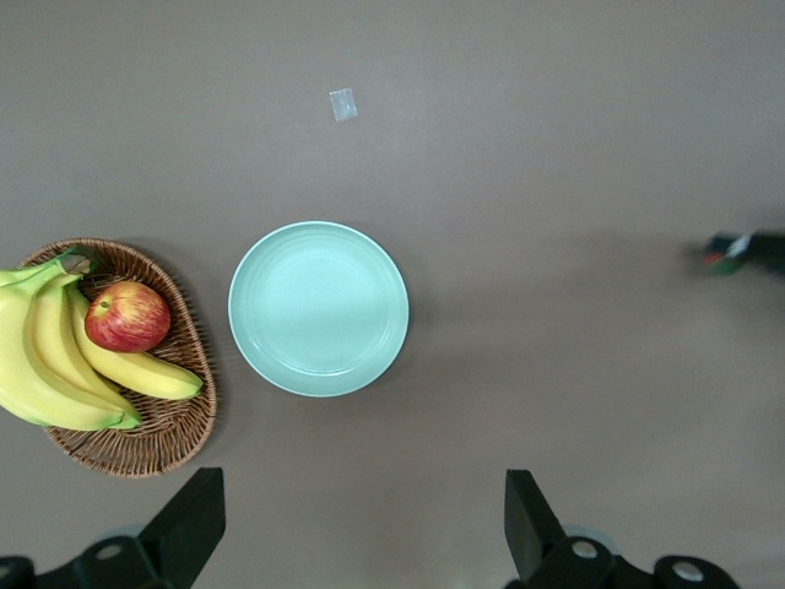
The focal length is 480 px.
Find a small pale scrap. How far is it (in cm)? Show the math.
Pixel: (345, 109)
Edge pixels: (340, 89), (347, 119)
Size in the image = √((347 - 340)² + (119 - 89)²) = 31 px
Real size ≈ 3.1 cm
Depth = focal length × real size / size in the image = 480 × 3.1 / 31 = 48.0 cm
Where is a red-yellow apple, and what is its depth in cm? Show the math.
Pixel: (129, 318)
Edge pixels: (127, 281), (127, 351)
Size in the image = 351 - 281 = 70 px
Real size ≈ 7.1 cm
Depth = focal length × real size / size in the image = 480 × 7.1 / 70 = 48.7 cm
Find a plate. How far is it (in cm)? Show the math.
Pixel: (317, 295)
Edge pixels: (255, 245), (382, 372)
Size in the image = √((382 - 255)² + (372 - 245)²) = 180 px
Real size ≈ 19.9 cm
Depth = focal length × real size / size in the image = 480 × 19.9 / 180 = 53.1 cm
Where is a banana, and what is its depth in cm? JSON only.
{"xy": [149, 374], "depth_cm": 51.0}
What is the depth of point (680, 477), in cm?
59.3
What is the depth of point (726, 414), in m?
0.577
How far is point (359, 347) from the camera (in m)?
0.548
